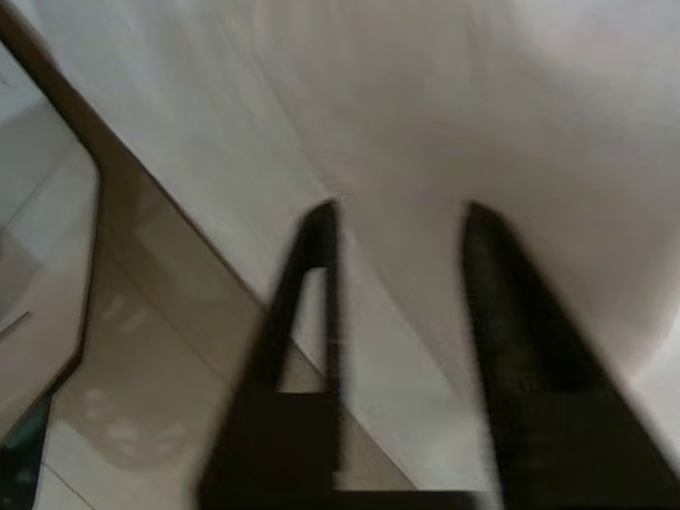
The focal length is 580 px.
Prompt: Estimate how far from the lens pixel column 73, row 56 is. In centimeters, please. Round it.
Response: around 35 cm

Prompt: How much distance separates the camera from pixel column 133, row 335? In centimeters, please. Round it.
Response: around 70 cm

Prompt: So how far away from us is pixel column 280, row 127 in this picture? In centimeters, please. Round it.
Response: around 27 cm

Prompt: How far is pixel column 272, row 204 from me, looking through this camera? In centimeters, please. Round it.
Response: around 32 cm

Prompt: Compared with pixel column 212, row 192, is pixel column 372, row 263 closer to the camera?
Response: yes

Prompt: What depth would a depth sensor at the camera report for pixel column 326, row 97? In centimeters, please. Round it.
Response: around 24 cm

